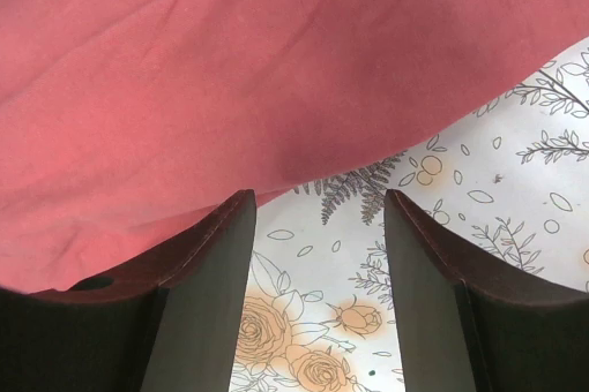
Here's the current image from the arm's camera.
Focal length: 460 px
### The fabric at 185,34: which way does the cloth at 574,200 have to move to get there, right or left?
left

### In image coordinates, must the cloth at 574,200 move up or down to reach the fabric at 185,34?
up

